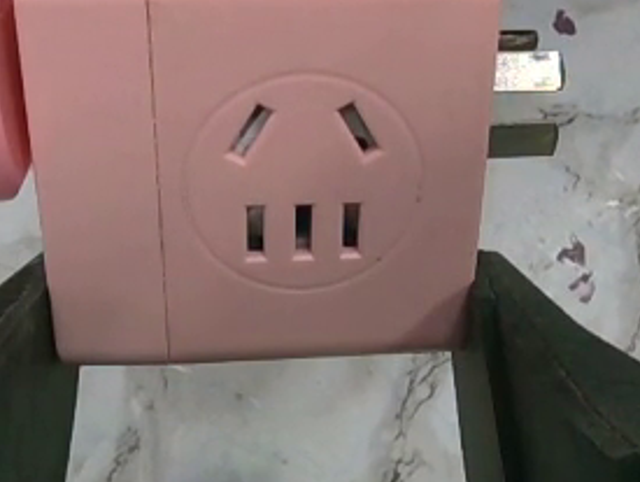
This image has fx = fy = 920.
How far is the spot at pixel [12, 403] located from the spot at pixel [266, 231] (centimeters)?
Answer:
3.7 centimeters
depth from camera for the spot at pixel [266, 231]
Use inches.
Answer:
4.7 inches
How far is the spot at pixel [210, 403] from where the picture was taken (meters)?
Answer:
0.283 meters
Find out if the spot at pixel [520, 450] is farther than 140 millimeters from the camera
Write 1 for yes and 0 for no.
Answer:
0
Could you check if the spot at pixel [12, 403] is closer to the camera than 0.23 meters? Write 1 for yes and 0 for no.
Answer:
1
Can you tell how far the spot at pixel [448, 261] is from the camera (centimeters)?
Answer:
12.6 centimeters
